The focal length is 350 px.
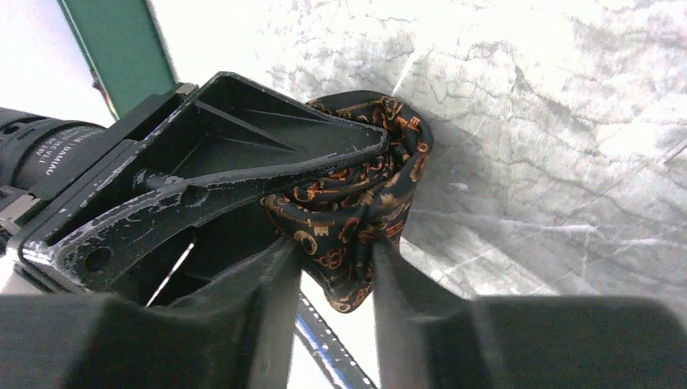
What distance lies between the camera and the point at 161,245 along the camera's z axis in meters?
0.148

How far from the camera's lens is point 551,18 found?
0.301 ft

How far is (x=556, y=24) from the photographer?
0.092 meters

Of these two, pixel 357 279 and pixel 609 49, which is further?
pixel 357 279

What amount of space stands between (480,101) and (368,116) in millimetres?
51

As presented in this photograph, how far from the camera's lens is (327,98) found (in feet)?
0.532

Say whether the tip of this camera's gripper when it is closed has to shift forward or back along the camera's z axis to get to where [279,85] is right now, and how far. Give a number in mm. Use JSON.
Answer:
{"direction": "forward", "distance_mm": 84}

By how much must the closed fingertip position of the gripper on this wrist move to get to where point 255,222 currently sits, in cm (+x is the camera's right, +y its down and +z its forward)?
(-4.0, -0.4, 2.0)

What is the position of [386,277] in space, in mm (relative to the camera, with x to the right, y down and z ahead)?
(10, 22, 93)

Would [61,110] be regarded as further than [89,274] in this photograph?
Yes

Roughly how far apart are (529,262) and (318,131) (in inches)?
3.86

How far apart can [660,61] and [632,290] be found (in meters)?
0.065

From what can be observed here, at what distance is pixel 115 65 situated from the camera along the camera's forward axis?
43.6 centimetres

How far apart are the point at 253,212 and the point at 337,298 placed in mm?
59

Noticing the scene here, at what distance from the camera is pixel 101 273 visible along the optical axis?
0.107 metres

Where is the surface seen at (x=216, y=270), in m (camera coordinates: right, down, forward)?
(-0.059, 0.034, 0.155)

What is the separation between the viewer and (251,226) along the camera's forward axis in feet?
0.552

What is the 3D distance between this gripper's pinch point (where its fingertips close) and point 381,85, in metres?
0.069

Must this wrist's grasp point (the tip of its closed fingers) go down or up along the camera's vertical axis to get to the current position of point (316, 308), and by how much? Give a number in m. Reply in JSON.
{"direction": "down", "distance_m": 0.102}

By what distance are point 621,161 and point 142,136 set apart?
0.531ft

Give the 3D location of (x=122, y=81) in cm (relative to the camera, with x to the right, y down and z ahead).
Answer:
(-29.1, -14.3, 44.6)

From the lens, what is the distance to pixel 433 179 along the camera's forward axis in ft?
0.498

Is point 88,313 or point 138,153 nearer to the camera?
point 88,313

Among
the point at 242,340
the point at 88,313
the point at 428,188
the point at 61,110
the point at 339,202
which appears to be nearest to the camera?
the point at 88,313

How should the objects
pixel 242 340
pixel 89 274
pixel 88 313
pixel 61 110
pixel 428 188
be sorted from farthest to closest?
pixel 61 110, pixel 428 188, pixel 89 274, pixel 242 340, pixel 88 313

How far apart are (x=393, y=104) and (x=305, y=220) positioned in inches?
2.39

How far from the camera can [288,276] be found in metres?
0.113
